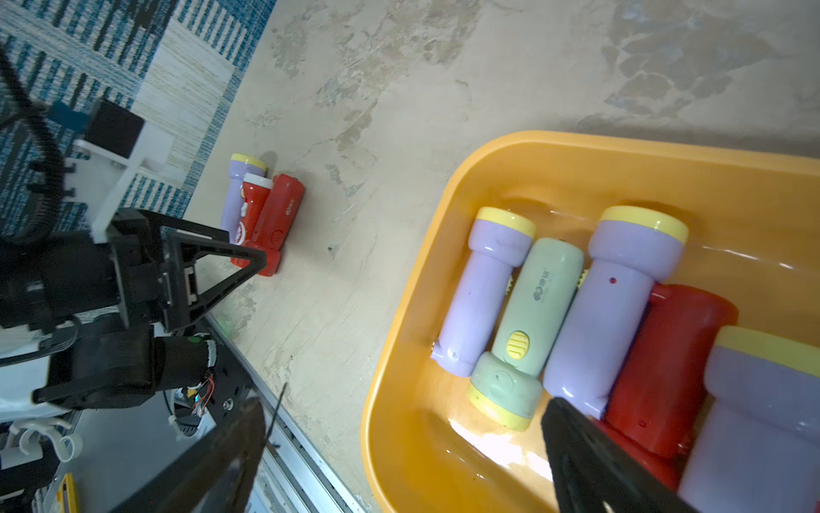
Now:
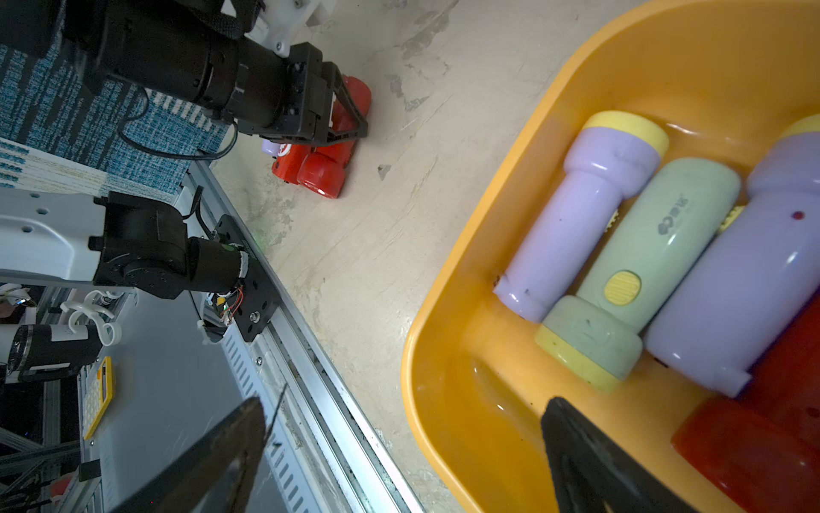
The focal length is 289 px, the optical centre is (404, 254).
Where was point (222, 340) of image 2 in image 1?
[197, 433]
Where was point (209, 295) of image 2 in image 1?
[178, 389]
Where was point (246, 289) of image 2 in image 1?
[216, 377]
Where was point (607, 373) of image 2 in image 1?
[516, 416]
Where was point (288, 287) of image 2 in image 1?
[258, 369]
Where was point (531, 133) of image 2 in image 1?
[433, 235]
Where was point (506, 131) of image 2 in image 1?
[427, 211]
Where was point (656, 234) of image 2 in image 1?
[533, 301]
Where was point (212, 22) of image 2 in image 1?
moved
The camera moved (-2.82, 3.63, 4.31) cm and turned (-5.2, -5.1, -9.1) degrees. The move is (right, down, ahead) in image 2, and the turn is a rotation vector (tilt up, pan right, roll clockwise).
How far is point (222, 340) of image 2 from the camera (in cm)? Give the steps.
Match in image 1: (197, 433)
Lens distortion: small, but non-square pixels can throw off triangulation
Depth by eye ≈ 40.0 cm
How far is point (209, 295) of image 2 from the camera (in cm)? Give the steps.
Match in image 1: (178, 389)
Lens distortion: small, but non-square pixels can throw off triangulation
Depth by eye ≈ 41.4 cm
